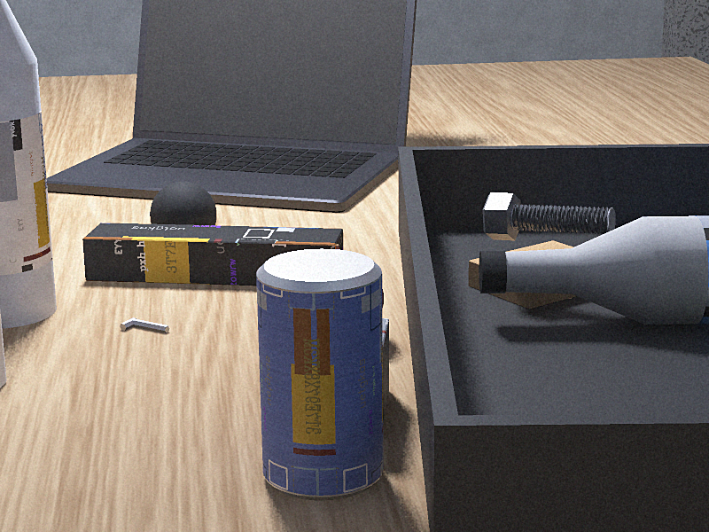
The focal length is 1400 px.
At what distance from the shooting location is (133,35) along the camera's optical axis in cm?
397.0

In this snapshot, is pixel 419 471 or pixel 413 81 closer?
pixel 419 471

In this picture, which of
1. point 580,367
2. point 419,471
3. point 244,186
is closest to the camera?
point 419,471

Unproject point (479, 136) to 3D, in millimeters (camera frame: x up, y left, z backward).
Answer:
(149, -144, -1618)

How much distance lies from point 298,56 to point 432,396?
0.890m

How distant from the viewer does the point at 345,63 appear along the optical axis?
4.940 ft

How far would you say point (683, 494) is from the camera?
0.662 m

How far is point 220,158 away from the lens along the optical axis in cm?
147.1

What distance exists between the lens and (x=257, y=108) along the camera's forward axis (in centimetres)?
153.4

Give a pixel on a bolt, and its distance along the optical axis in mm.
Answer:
(518, 216), 1023 mm

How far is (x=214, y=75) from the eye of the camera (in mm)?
1549

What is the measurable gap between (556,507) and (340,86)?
35.57 inches

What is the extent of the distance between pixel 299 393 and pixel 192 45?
0.901m

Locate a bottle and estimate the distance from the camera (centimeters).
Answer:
[619,270], 96.0 centimeters

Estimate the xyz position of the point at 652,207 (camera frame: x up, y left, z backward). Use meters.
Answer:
(0.051, -0.261, -1.229)

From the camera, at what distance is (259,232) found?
1113 mm

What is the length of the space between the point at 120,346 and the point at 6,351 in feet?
0.255

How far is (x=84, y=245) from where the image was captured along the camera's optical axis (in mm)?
1106

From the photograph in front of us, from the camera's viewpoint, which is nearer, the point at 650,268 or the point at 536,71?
the point at 650,268
